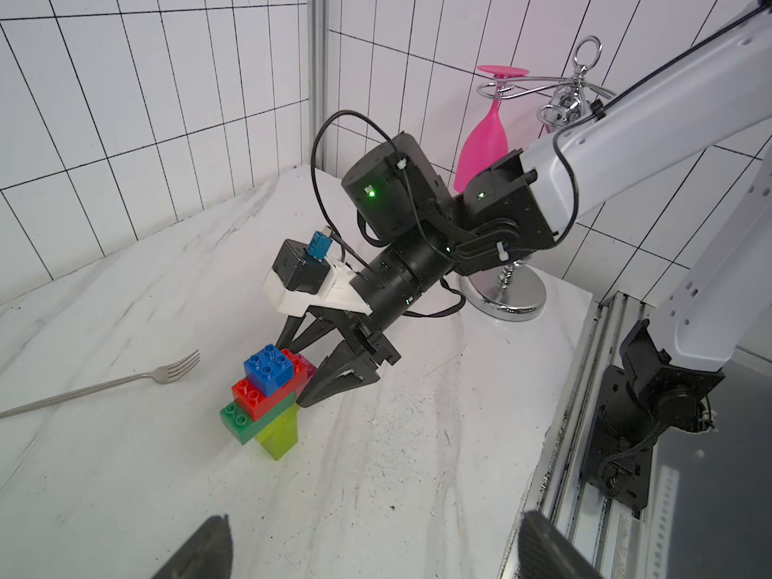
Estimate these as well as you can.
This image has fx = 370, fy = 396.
Prompt: Quick one: is the metal fork leftward of the tool tip? Yes or no?
Response: yes

Prompt: Should you shift left or right to be lined up with the blue brick at <269, 367>?
Response: left

Prompt: what's the forward distance to the metal fork from the fingertips along the gripper's pointing direction
I need it in mm. A rough figure will do.
Response: about 311 millimeters

Prompt: The blue brick at <269, 367>: how far in front of the fingers, along the direction the hand points, in mm? A rough figure will do.
Response: about 219 millimeters

